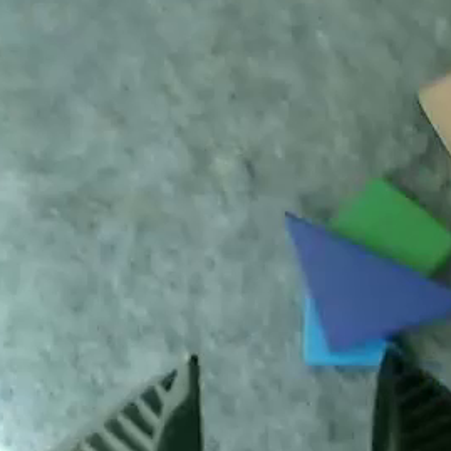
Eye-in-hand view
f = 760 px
Prompt: Rotating the picture 90 degrees counterclockwise, which would sit farther left, the dark blue triangle or the green square?
Response: The green square.

Prompt: Rotating the picture 90 degrees counterclockwise, which would sit farther left, the green square or the dark blue triangle?
Response: The green square.

